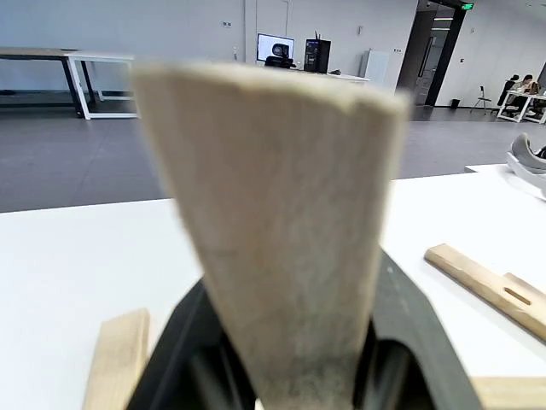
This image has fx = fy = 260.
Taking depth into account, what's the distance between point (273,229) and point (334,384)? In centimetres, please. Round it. 4 cm.
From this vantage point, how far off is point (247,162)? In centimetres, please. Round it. 4 cm.
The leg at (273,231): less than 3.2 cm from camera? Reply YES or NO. NO.
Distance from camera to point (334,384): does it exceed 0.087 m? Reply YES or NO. NO.
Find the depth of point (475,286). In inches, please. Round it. 12 in.
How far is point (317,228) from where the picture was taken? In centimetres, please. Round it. 5 cm.
